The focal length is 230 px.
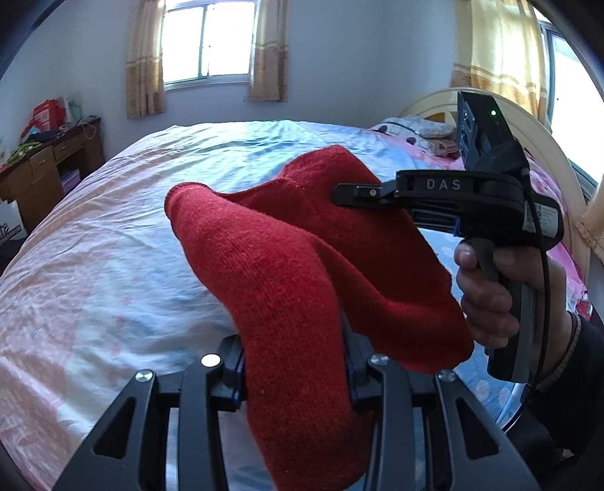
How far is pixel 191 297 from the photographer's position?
0.224 metres

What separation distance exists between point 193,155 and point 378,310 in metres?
0.683

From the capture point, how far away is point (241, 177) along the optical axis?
46.1 cm

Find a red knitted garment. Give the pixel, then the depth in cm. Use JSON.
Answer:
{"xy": [302, 272], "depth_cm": 8.7}

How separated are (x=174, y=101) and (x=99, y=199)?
74.70 inches

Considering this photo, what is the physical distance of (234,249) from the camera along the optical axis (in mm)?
94

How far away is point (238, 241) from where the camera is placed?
95 millimetres

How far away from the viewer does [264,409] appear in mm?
66

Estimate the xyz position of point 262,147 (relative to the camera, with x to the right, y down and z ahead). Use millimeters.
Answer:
(-100, -350, 669)

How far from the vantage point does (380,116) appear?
1.869m

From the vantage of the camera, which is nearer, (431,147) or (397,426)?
(397,426)

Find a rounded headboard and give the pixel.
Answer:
(544, 136)

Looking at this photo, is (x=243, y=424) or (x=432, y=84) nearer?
(x=243, y=424)

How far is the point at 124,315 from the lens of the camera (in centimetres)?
19.0

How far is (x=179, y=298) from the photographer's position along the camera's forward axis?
0.726ft

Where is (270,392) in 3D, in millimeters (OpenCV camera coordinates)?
(-8, 44, 67)

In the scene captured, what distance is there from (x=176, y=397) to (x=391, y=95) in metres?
2.413

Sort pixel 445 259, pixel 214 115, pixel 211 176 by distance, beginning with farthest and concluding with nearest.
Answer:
pixel 214 115 > pixel 211 176 > pixel 445 259

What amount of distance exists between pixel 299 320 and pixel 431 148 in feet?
4.508
